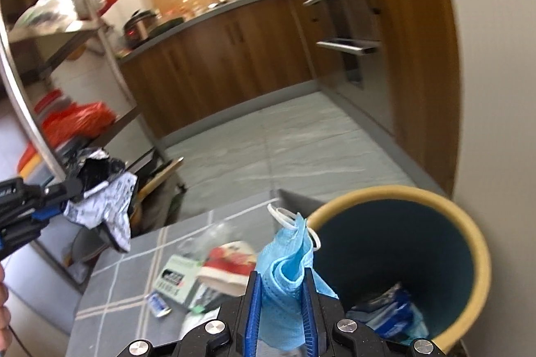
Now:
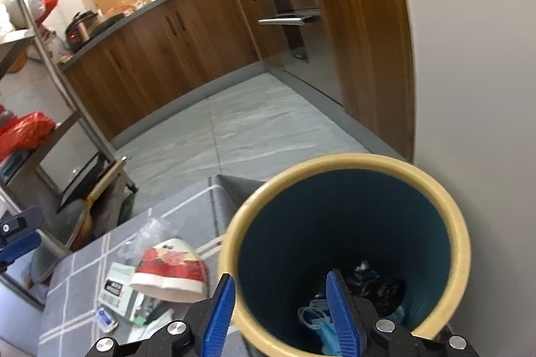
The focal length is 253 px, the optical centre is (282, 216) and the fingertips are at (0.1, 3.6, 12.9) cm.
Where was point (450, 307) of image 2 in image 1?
[464, 326]
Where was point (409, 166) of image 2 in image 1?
[446, 201]
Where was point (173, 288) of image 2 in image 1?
[237, 284]
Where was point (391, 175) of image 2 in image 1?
[430, 207]
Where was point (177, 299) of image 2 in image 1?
[238, 294]
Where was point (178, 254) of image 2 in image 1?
[243, 255]
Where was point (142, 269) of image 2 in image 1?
[209, 264]
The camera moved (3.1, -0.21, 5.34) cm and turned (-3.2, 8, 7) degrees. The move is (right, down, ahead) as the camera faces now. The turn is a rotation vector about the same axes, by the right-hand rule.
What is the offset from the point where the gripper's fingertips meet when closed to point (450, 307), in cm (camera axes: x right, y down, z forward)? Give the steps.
Same point in image 1: (464, 326)
Lens distortion: too large to triangulate
Depth by eye ≈ 16.1 cm
Right of the camera ≈ 13.5 cm
Down from the camera ≈ 7.3 cm
Offset = (right, down, depth) - fingertips = (13.5, 7.3, 16.1) - (0.1, 3.6, 12.9) = (13.4, 3.7, 3.2) cm
Between the fingers? no
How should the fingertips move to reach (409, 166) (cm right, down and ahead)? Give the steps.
Same point in image 1: (446, 201)
Lens distortion: too large to triangulate
Depth by eye ≈ 26.8 cm
Right of the camera ≈ 15.0 cm
Down from the camera ≈ -5.9 cm
Offset = (right, down, depth) - fingertips = (15.0, -5.9, 26.8) - (0.1, 3.6, 12.9) = (14.9, -9.5, 13.9) cm
Between the fingers? no
